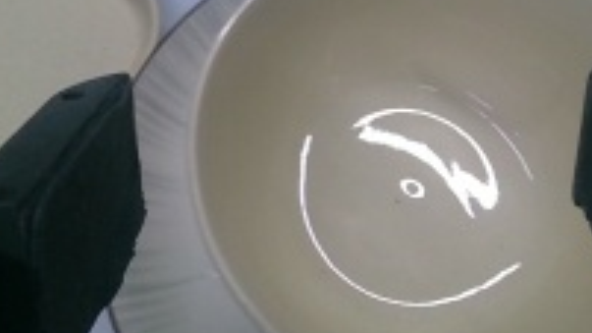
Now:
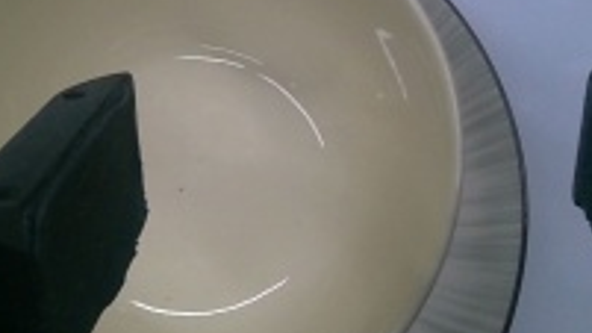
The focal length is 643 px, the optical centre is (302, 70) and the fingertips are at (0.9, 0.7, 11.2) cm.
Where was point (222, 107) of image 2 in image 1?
[437, 134]
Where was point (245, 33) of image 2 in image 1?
[465, 72]
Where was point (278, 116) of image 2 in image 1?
[490, 149]
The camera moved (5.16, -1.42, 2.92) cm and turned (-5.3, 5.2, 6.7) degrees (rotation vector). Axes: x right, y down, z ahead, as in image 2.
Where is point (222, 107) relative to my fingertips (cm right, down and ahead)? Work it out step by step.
Match in image 1: (437, 134)
Lens distortion: small
Without the rotation = (437, 134) rotated by (5.3, -5.2, -6.7) degrees = (380, 61)
Disparity in x = 380 − 222 = 158 px
Pixels from centre = 380 − 302 = 78 px
Depth = (focal length × move right − pixels from centre × move ahead) ÷ disparity = (643 × 5.16 − 78 × 2.92) ÷ 158 = (3317.88 − 227.76) ÷ 158 = 3090.12 ÷ 158 = 19.6 cm
Right of the camera = (x − centre x) × depth ÷ focal length = (222 − 302) × 19.6 ÷ 643 = -2.4 cm
Down from the camera = (y − centre y) × depth ÷ focal length = (107 − 70) × 19.6 ÷ 643 = 1.1 cm
Offset = (right, down, depth) − fingertips = (-2.4, 1.1, 19.6) − (0.9, 0.7, 11.2) = (-3.3, 0.4, 8.4) cm
Between the fingers? no
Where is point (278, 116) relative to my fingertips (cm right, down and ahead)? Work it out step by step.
Match in image 1: (490, 149)
Lens distortion: small
Without the rotation = (490, 149) rotated by (5.3, -5.2, -6.7) degrees = (432, 70)
Disparity in x = 432 − 278 = 154 px
Pixels from centre = 432 − 302 = 130 px
Depth = (focal length × move right − pixels from centre × move ahead) ÷ disparity = (643 × 5.16 − 130 × 2.92) ÷ 154 = (3317.88 − 379.6) ÷ 154 = 2938.28 ÷ 154 = 19.1 cm
Right of the camera = (x − centre x) × depth ÷ focal length = (278 − 302) × 19.1 ÷ 643 = -0.7 cm
Down from the camera = (y − centre y) × depth ÷ focal length = (116 − 70) × 19.1 ÷ 643 = 1.4 cm
Offset = (right, down, depth) − fingertips = (-0.7, 1.4, 19.1) − (0.9, 0.7, 11.2) = (-1.6, 0.7, 7.9) cm
Between the fingers? no
